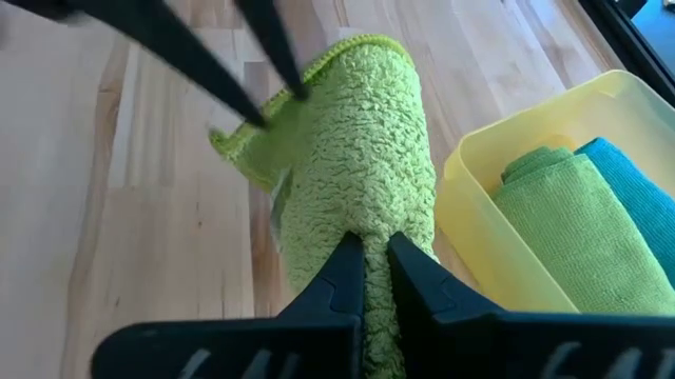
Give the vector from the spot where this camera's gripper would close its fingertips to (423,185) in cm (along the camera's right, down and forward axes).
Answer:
(1.6, -2.0, 0.0)

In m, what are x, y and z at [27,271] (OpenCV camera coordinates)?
(-0.177, 0.045, 0.192)

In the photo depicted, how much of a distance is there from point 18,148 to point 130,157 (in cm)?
6.9

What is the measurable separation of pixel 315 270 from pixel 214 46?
10.52 inches

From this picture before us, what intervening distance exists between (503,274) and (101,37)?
0.36 meters

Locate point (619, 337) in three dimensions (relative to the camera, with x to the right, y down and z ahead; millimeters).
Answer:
(29, 15, 35)

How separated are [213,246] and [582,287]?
216mm

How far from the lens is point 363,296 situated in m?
0.07

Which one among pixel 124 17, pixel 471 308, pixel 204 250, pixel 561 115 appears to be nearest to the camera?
pixel 471 308

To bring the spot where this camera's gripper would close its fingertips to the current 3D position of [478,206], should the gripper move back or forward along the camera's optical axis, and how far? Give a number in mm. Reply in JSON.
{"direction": "forward", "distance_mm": 107}

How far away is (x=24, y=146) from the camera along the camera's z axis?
226 millimetres

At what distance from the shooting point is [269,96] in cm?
28.2

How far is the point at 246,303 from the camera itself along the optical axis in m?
0.20

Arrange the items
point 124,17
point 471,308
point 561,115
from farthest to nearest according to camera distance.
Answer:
point 561,115 → point 124,17 → point 471,308

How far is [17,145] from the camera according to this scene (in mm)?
226

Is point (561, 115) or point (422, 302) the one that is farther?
point (561, 115)

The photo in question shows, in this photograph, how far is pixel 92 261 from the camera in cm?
20.0

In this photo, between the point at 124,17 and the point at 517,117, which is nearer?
the point at 124,17

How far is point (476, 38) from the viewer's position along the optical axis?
370 mm

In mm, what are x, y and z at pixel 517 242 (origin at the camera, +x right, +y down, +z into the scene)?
(102, 30, 198)

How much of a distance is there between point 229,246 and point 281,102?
0.12 m

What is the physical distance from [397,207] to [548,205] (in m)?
0.16

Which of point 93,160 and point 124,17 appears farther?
point 93,160

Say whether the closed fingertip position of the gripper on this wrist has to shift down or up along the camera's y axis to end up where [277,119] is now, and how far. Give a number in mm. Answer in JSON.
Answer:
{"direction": "up", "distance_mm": 46}

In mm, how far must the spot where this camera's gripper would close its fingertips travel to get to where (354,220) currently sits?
17

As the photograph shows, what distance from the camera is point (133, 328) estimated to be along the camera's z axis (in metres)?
0.04

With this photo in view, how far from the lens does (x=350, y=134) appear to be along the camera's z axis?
109mm
